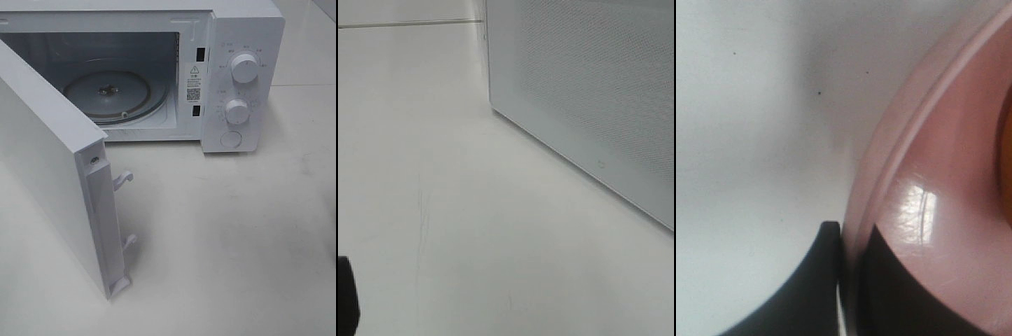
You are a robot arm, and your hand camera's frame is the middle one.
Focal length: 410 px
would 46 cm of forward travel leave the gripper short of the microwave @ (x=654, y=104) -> No.
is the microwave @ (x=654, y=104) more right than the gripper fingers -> Yes.
